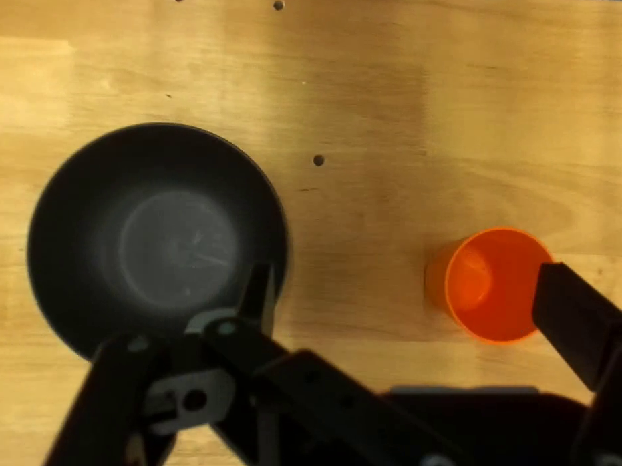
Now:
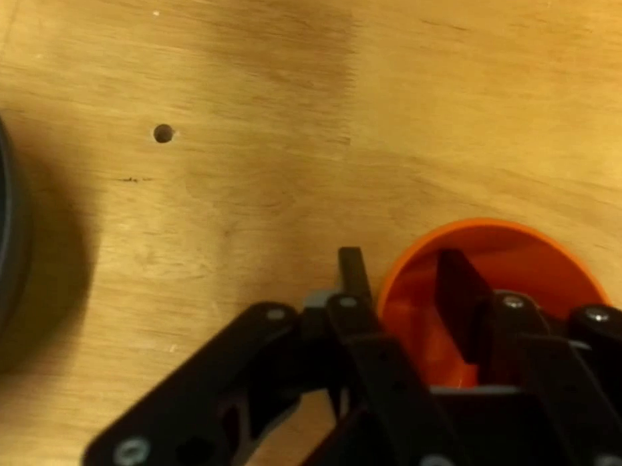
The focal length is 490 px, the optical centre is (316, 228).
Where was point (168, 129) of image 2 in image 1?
[321, 157]
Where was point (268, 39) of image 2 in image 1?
[372, 91]
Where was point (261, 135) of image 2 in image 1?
[374, 154]
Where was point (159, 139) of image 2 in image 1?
[317, 164]
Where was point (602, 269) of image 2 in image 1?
[579, 216]
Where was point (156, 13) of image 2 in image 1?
[304, 82]
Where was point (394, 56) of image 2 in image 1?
[450, 93]
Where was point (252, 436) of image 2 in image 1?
on the gripper
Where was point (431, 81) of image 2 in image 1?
[474, 107]
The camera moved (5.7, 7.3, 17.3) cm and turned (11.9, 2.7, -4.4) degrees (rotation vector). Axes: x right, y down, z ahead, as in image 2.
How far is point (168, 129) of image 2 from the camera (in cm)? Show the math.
Match in image 1: (321, 157)
Lens distortion: small
With the camera's turn undone = (321, 157) rotated by (-11.9, -2.7, 4.4) degrees = (299, 259)
Shift in x = 299 − 168 = 131 px
Pixels from centre = 299 − 316 = -17 px
Depth = (focal length × move right − pixels from centre × move ahead) ÷ shift = (490 × 5.7 − (-17) × 17.3) ÷ 131 = (2793 − (-294.1)) ÷ 131 = 3087.1 ÷ 131 = 23.6 cm
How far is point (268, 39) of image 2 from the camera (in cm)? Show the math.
Match in image 1: (372, 91)
Lens distortion: small
With the camera's turn undone = (372, 91) rotated by (-11.9, -2.7, 4.4) degrees = (353, 200)
Shift in y = 200 − 39 = 161 px
Pixels from centre = 200 − 228 = -28 px
Depth = (focal length × move down − pixels from centre × move ahead) ÷ shift = (490 × 7.3 − (-28) × 17.3) ÷ 161 = (3577 − (-484.4)) ÷ 161 = 4061.4 ÷ 161 = 25.2 cm
